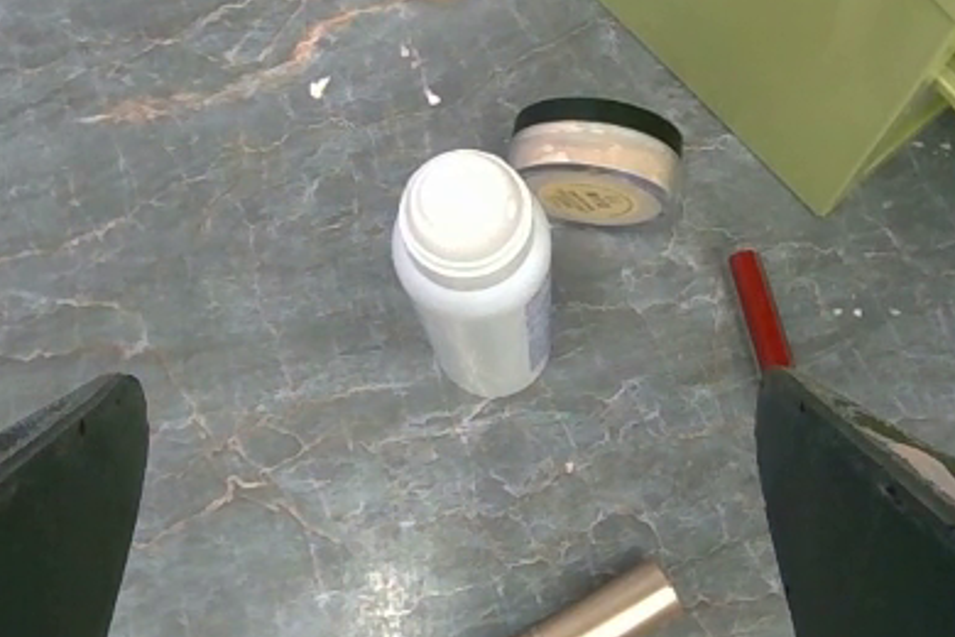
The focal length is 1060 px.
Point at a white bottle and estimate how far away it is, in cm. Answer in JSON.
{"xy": [468, 231], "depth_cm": 25.8}
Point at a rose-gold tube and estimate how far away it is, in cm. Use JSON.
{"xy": [635, 603], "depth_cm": 35.3}
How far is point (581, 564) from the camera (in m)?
0.375
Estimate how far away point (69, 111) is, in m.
0.444
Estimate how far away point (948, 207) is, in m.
0.403
